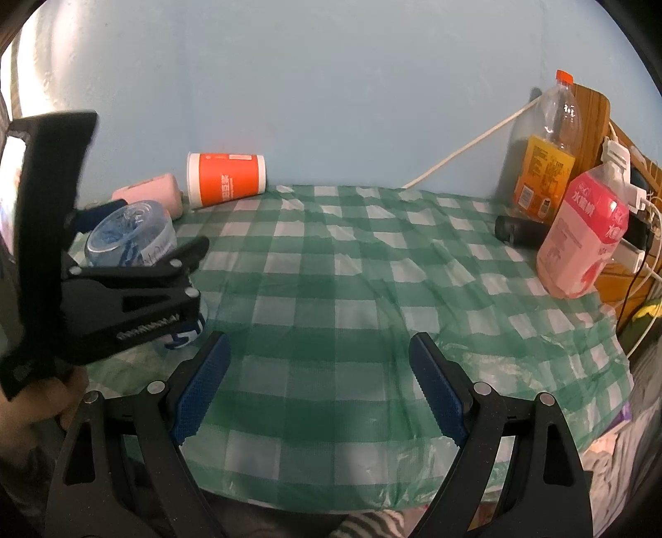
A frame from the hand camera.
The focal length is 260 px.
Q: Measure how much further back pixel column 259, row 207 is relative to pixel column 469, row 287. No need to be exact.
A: About 12 cm
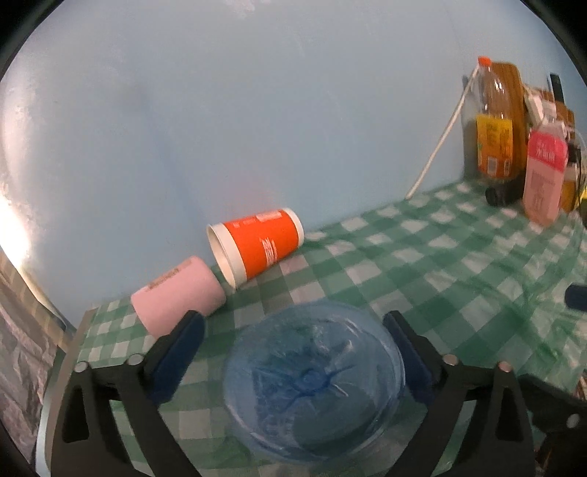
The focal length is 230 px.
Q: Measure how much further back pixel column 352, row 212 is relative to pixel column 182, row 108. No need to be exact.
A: About 13 cm
